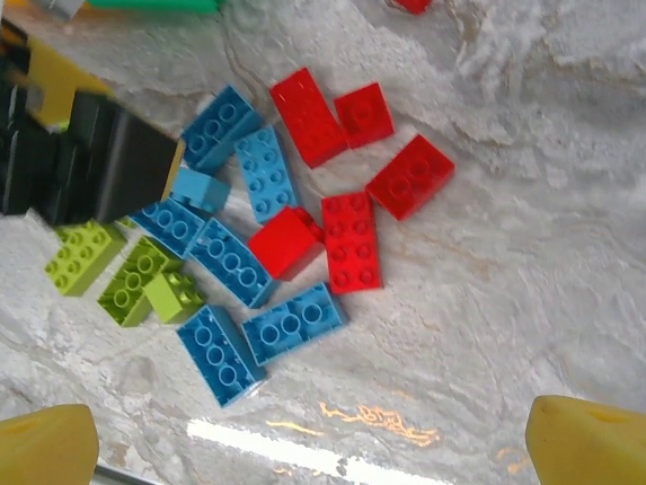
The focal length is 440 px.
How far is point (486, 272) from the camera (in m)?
0.274
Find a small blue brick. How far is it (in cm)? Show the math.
Position in the image: (311, 314)
Edges: (283, 302), (303, 343)
Size in the image = √((303 - 283)² + (343 - 302)²) = 46 px
Actual size ≈ 3.1 cm
Distance from the camera = focal length · actual size / size in the image = 440 · 3.1 / 46 = 29.7 cm
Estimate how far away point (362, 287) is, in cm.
27.8
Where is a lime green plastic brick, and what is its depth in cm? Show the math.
Position in the image: (123, 300)
Edges: (114, 320), (164, 246)
Size in the image = √((164 - 114)² + (320 - 246)²) = 89 px
Actual size ≈ 6.8 cm
Distance from the camera = focal length · actual size / size in the image = 440 · 6.8 / 89 = 33.6 cm
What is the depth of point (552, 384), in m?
0.255
